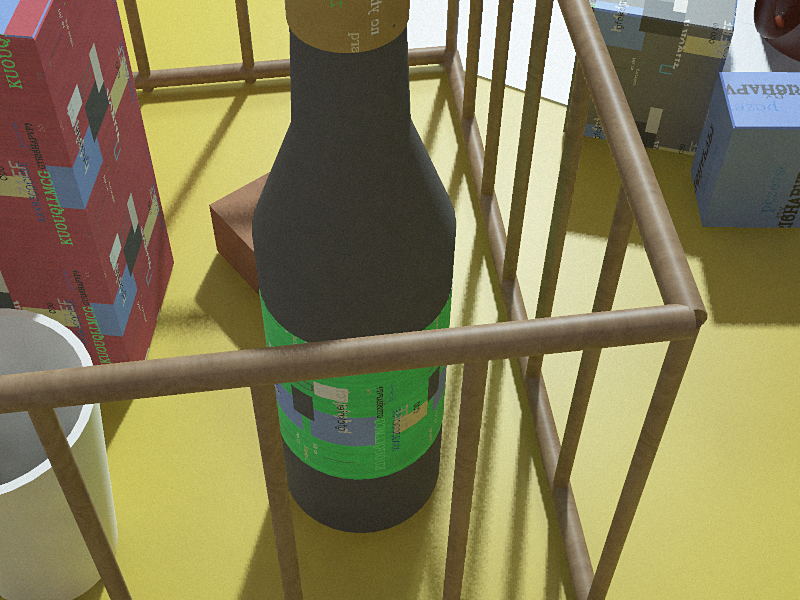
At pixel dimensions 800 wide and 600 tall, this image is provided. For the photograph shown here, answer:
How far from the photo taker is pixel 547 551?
1.416 feet

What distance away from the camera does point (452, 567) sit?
0.36 m

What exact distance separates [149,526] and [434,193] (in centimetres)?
18.8

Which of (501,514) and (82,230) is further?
(501,514)

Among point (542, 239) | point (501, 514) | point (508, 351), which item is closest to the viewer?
point (508, 351)

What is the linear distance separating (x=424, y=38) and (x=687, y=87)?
148mm

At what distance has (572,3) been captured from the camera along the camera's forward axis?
0.34 meters

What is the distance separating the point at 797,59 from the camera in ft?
1.97

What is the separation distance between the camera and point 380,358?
266mm

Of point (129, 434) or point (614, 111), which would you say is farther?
point (129, 434)

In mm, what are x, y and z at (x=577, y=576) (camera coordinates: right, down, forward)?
(63, 98, 414)

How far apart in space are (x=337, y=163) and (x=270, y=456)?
7.7 cm

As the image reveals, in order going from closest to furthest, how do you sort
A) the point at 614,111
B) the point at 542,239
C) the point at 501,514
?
1. the point at 614,111
2. the point at 501,514
3. the point at 542,239

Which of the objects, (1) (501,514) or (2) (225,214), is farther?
(2) (225,214)

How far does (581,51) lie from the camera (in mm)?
333

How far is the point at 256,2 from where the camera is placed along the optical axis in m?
0.63

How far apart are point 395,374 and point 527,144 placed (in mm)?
120

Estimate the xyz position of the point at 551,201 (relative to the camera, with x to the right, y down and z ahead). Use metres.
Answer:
(0.070, -0.045, 0.540)

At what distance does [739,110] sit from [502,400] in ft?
0.51

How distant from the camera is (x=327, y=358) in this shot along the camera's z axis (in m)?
0.27

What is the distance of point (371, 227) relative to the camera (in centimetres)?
31.4

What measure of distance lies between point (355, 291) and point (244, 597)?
0.496 ft

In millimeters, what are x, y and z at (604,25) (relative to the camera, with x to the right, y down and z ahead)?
(89, -120, 512)
